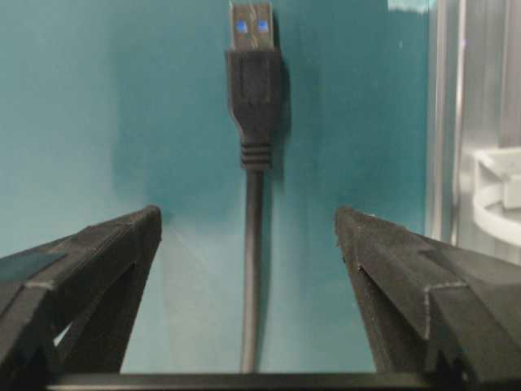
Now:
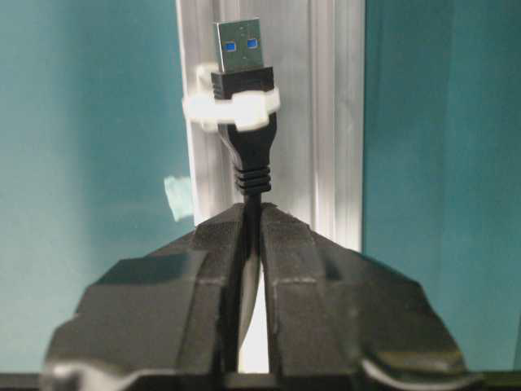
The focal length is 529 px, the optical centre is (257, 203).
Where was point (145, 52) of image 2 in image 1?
[373, 114]
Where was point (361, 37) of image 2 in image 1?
out of view
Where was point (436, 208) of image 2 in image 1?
out of view
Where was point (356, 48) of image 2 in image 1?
out of view
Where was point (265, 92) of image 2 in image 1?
moved
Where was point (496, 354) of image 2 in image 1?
out of view
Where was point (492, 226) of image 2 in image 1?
out of view
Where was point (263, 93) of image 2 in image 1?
moved
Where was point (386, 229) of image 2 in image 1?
out of view
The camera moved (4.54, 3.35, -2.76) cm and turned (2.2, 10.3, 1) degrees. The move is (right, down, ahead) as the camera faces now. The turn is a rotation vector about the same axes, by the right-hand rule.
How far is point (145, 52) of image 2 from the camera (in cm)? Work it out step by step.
Match in image 1: (373, 114)
Lens distortion: small
With the camera's turn undone = (373, 114) rotated by (-2.2, -10.3, -1) degrees = (274, 135)
Disparity in x = 274 − 145 = 129 px
Pixels from centre = 274 − 257 = 17 px
Depth = (focal length × move right − pixels from centre × move ahead) ÷ disparity = (529 × 4.54 − 17 × (-2.76)) ÷ 129 = (2401.66 − (-46.92)) ÷ 129 = 2448.58 ÷ 129 = 19.0 cm
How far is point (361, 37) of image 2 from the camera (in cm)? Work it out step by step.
Match in image 1: out of view, so can't triangulate
Depth by eye ≈ 17.6 cm
